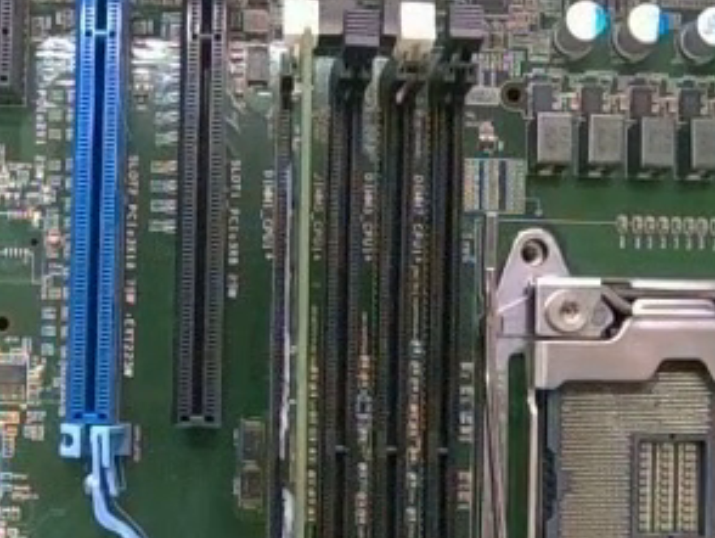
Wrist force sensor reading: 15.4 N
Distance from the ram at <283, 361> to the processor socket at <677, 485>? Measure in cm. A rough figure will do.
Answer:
8 cm
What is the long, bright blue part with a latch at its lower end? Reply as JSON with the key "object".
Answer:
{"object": "PCIe expansion slot"}
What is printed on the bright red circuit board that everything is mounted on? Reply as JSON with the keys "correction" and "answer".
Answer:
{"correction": "The circuit board is green, not red.", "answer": "It has small white labels printed on it, including slot labels beside the expansion slots."}
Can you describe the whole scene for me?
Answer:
This is a close view of a green computer motherboard. Expansion slots run down the left side, memory slots fill the middle, and a metal-framed processor socket sits at the lower right. Small electronic components are spread across the rest of the board.
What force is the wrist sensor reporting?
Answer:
15.4 N
